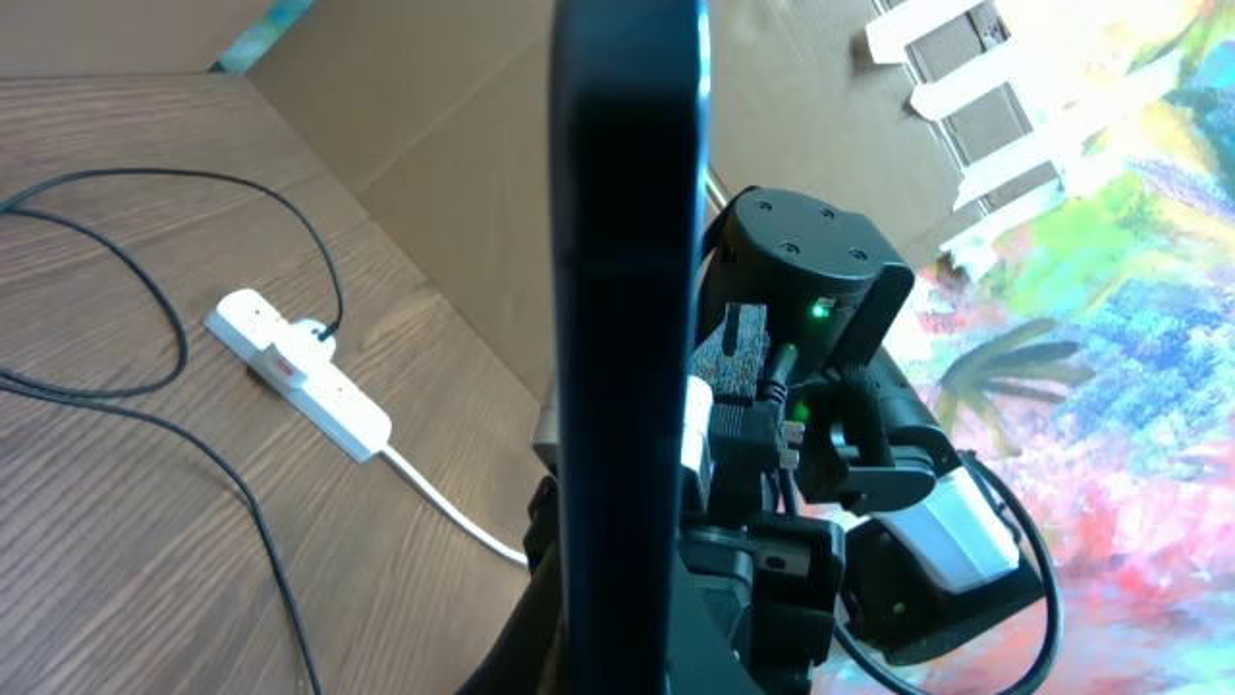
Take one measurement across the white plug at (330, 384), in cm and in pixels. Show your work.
Physical span ~ 20.5 cm
Opposite edges: (229, 295), (389, 437)
Span in the image = sqrt((389 - 229)**2 + (437 - 295)**2) = 214 px
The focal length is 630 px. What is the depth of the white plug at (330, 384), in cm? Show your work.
Depth = focal length * physical span / span in the image = 630 * 20.5 / 214 = 60.4 cm
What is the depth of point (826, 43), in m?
0.842
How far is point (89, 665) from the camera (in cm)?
37.3
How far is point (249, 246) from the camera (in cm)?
68.7
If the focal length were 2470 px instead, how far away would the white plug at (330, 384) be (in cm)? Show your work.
Depth = focal length * physical span / span in the image = 2470 * 20.5 / 214 = 236.6 cm
